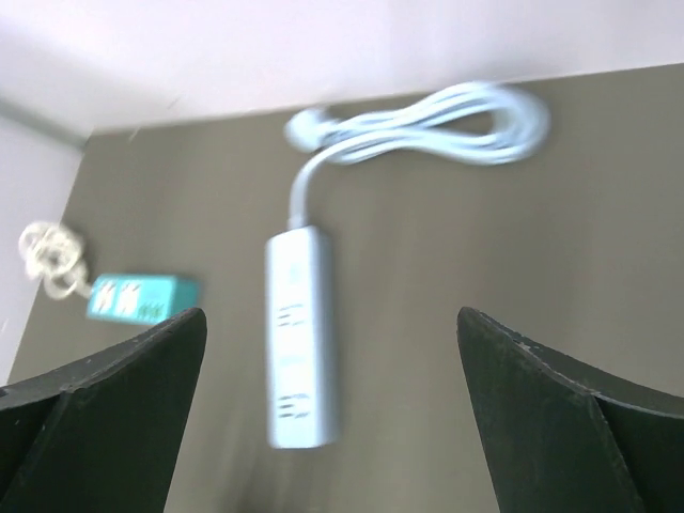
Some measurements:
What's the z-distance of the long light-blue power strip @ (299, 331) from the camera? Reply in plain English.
Along the camera's viewing axis, the long light-blue power strip @ (299, 331) is 33.0 cm out.
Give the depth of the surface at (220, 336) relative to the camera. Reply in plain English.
The camera's distance to the surface at (220, 336) comes out to 41.4 cm.
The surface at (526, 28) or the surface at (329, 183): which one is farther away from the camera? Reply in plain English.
Between the surface at (329, 183) and the surface at (526, 28), the one that lies farther from the camera is the surface at (329, 183).
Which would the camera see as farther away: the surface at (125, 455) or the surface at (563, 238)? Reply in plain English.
Ranking the surface at (125, 455) and the surface at (563, 238) by depth, the farther comes out as the surface at (563, 238).
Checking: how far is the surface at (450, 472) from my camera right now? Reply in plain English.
The z-distance from the camera to the surface at (450, 472) is 27.3 cm.
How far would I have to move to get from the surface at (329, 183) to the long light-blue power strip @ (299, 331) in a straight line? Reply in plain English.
The distance separating the surface at (329, 183) and the long light-blue power strip @ (299, 331) is roughly 14.1 cm.
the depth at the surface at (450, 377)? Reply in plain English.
The distance between the lens and the surface at (450, 377) is 28.8 cm.
